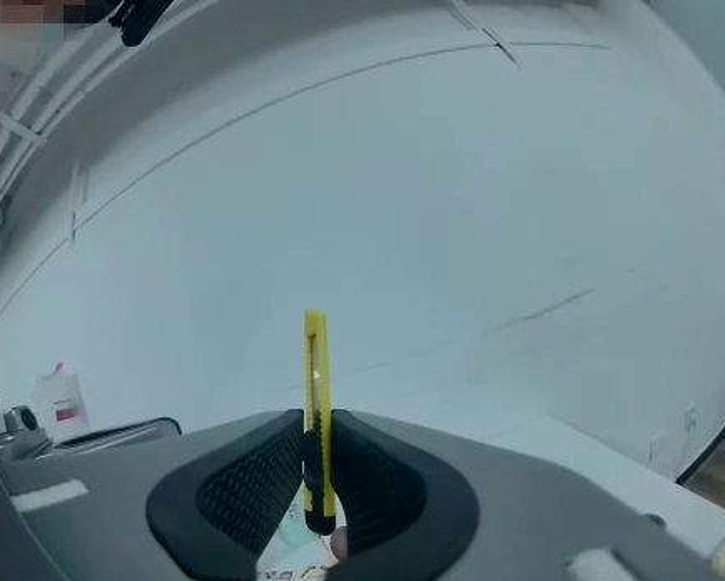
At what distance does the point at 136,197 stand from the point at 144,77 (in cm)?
112.8

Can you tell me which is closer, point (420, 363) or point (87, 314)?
point (420, 363)

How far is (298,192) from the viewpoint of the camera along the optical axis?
78.5 centimetres

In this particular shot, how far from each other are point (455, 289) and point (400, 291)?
0.156m

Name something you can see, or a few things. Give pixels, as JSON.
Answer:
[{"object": "thin yellow utility knife", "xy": [316, 403]}]

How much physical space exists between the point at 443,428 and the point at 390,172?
0.781 m

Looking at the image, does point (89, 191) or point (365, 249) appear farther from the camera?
point (89, 191)

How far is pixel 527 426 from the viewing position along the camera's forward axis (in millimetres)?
644

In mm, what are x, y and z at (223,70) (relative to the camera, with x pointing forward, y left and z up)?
(909, 662, 1142)

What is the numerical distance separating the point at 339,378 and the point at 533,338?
57.1cm

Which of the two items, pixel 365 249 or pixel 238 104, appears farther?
pixel 238 104

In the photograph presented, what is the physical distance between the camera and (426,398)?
0.681 m

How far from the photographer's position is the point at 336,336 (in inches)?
28.37

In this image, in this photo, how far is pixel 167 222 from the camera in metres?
0.818

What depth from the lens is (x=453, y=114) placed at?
0.776 m

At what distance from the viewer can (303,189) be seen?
78.5 centimetres

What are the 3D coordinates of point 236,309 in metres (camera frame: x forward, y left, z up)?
(0.751, 0.409, -0.064)

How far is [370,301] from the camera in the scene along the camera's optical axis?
0.726 metres
